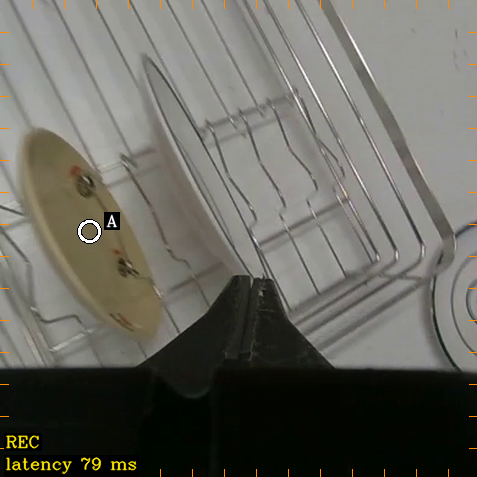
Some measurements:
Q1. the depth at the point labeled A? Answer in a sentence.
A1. Looking through the camera, the point labeled A is about 12.5 inches away.

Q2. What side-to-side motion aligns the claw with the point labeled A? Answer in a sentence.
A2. To be in line with the point labeled A, the fingertips should slide 4.5 inches to the left.

